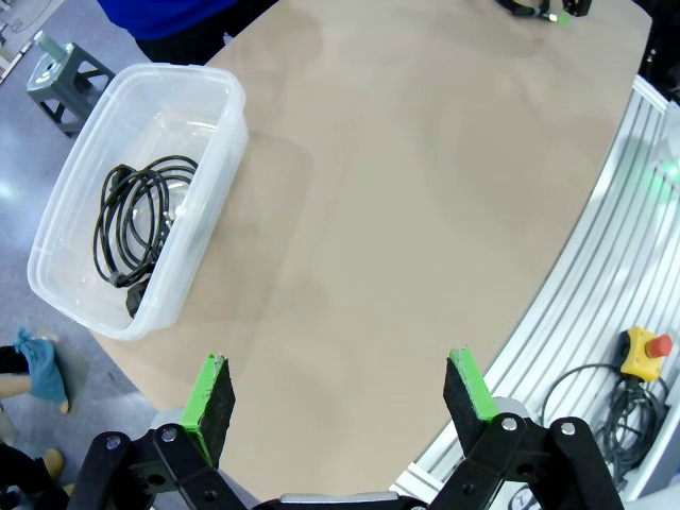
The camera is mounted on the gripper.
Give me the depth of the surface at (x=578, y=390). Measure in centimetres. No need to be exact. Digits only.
55
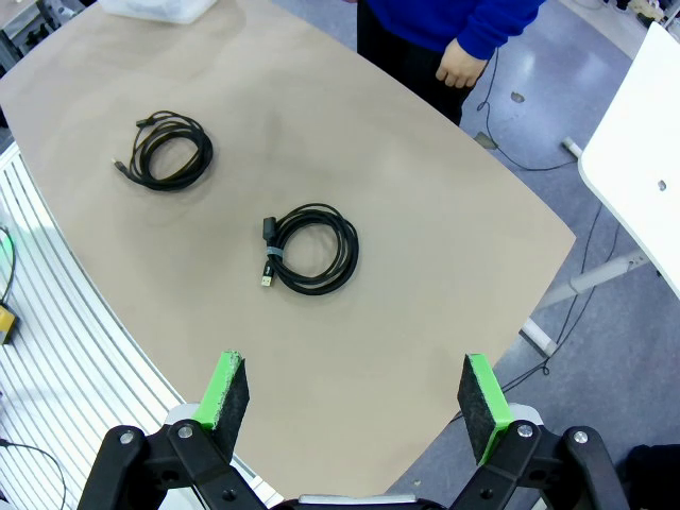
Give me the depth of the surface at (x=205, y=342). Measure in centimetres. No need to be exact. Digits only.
48
